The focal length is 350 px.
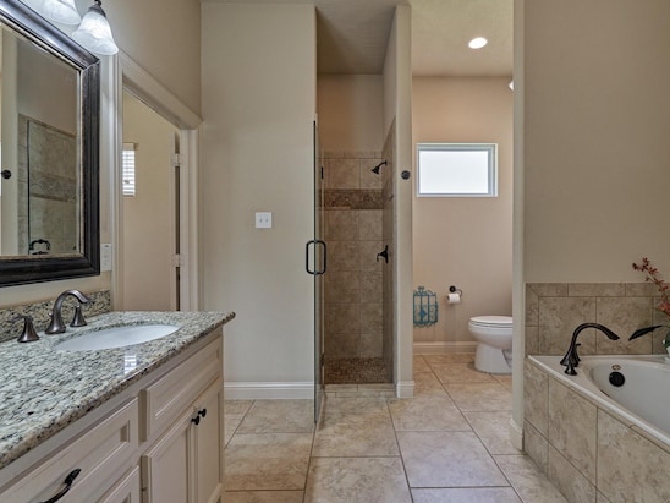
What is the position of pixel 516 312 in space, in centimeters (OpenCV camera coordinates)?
(99, 33, 182)

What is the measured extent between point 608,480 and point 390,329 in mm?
1658

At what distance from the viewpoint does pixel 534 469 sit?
1.64m

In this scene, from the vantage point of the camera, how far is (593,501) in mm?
1283

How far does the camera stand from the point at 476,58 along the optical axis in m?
3.00

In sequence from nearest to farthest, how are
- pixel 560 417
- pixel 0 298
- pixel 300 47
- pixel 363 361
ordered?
1. pixel 0 298
2. pixel 560 417
3. pixel 300 47
4. pixel 363 361

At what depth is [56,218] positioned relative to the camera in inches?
54.4

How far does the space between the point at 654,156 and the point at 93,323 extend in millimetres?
2717

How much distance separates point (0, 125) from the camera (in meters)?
1.18

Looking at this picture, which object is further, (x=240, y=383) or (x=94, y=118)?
(x=240, y=383)

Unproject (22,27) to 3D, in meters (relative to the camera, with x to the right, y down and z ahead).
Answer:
(-1.05, -0.75, 1.22)

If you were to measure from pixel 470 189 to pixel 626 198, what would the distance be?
5.57 feet

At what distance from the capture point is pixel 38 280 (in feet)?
4.11

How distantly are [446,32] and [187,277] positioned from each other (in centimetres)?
269

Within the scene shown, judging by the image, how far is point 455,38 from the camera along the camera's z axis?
2723 mm

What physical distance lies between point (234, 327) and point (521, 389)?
1884mm

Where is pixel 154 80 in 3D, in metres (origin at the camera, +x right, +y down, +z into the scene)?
(-0.99, -0.94, 1.96)

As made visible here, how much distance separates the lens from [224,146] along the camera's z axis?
2536 millimetres

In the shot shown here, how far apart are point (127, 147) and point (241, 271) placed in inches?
60.2

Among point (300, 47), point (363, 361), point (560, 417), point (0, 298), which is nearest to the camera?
point (0, 298)

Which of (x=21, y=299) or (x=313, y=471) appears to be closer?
(x=21, y=299)

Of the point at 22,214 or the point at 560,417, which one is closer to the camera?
the point at 22,214

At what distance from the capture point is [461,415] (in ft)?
7.16
